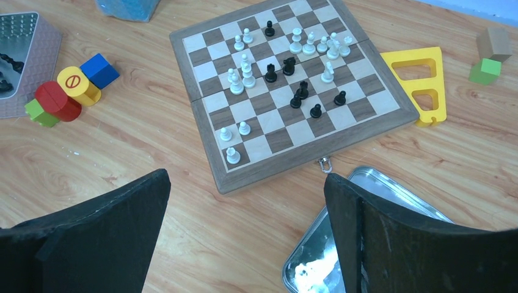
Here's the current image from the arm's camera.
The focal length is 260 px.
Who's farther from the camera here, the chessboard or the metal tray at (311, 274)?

the chessboard

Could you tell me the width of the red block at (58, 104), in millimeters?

38 mm

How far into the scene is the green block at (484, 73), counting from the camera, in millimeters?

371 mm

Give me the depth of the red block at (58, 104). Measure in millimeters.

390 mm

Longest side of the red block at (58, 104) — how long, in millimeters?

69 mm

